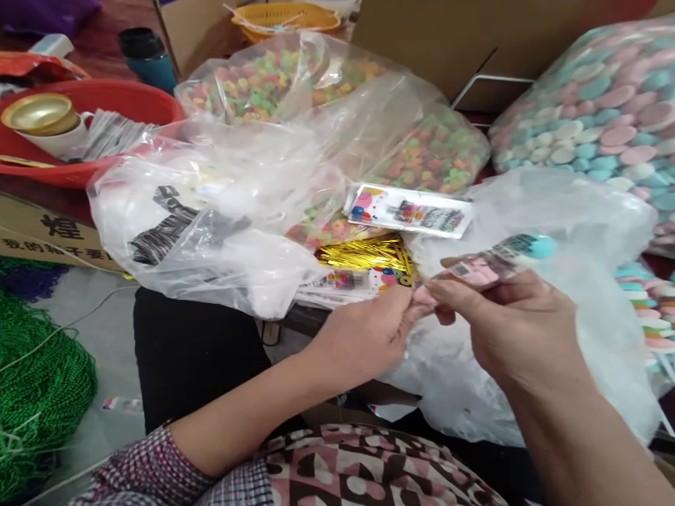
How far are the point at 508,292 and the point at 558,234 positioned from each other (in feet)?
0.419

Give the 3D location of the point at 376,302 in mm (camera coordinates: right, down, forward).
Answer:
(29, 53, 214)

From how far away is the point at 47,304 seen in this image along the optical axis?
76.6 cm

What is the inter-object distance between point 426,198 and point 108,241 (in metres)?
0.386

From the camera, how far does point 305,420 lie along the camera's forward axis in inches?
14.13

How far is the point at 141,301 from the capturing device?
245 millimetres

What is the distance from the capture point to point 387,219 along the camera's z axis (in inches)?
14.27

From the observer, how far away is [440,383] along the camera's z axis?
0.298 m

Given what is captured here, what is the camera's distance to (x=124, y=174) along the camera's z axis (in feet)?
0.751

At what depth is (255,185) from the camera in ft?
1.033

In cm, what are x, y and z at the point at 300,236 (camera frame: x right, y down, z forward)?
(-5.1, -2.9, 34.2)

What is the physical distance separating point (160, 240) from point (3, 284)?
110.3cm

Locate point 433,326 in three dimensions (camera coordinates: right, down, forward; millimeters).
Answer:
(97, 103, 288)

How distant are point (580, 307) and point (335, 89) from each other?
544 mm

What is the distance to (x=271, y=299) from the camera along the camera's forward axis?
0.274m

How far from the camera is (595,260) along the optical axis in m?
0.286
